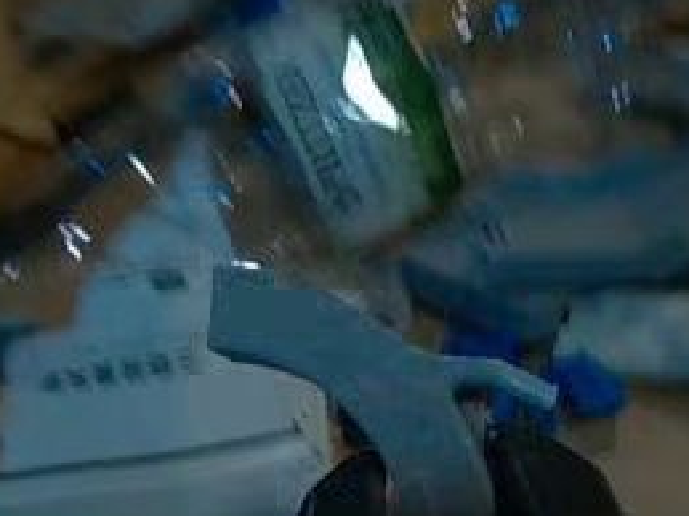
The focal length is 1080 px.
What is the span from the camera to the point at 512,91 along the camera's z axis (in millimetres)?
290

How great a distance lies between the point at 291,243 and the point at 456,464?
0.635ft

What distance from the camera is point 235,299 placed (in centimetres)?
10.6

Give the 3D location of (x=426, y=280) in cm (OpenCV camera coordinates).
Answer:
(2.1, 0.6, 27.2)

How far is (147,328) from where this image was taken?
240mm

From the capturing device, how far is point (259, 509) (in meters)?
0.24

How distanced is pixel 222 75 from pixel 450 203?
0.07 meters

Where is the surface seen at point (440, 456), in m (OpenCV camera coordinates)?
(0.009, 0.018, 0.098)

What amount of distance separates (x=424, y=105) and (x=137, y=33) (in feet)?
0.37

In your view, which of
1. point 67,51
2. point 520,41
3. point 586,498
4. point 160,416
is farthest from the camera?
point 67,51

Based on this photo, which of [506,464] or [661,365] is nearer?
[506,464]

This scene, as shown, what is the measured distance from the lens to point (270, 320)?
0.10 meters

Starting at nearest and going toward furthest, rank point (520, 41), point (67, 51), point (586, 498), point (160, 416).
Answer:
point (586, 498) → point (160, 416) → point (520, 41) → point (67, 51)

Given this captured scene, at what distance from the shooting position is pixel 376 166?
27.1 cm

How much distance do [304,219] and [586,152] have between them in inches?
3.02

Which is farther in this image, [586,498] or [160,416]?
[160,416]

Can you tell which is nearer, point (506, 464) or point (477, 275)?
point (506, 464)

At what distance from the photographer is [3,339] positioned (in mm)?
276

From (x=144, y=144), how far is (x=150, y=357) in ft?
0.29

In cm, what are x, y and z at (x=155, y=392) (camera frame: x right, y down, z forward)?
(-4.2, 3.0, 24.0)

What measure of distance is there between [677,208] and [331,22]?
0.317 feet

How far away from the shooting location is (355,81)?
268 mm

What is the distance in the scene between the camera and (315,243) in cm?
28.6
